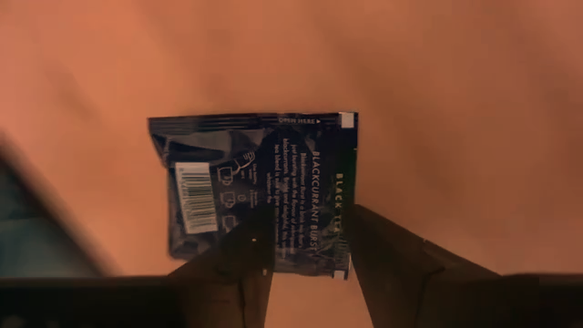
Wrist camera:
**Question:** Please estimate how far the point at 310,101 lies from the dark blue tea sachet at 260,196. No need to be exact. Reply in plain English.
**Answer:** That's roughly 3 cm.

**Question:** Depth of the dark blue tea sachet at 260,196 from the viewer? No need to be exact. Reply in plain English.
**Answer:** Maybe 9 cm.

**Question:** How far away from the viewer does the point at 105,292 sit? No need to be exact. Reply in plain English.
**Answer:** Estimated at 3 cm.

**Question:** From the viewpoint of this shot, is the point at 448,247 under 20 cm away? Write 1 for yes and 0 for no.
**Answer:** 1

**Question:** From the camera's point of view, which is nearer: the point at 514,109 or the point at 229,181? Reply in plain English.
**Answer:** The nearer one is the point at 514,109.

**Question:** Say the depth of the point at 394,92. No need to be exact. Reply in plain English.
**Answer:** About 8 cm from the camera.

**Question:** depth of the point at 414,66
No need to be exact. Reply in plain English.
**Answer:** It's roughly 8 cm from the lens.

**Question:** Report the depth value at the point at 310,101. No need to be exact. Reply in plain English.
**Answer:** Maybe 8 cm.

